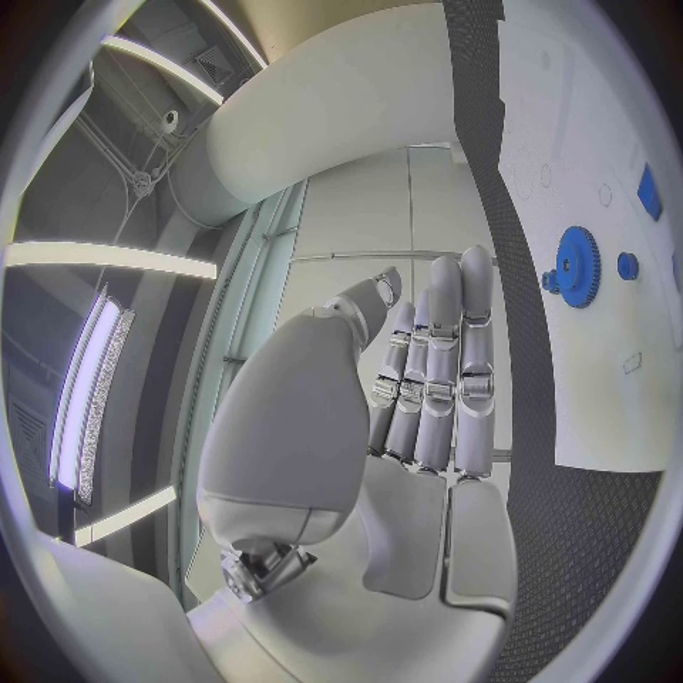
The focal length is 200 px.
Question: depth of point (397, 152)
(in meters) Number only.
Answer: 1.418

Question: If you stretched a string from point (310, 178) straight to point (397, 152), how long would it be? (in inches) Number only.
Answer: 33.4

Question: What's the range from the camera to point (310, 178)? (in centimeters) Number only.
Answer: 159.6

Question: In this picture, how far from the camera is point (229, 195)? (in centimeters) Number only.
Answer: 134.5

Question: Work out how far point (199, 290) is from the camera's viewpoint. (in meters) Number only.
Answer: 1.612

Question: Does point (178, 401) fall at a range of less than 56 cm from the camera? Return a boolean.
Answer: False

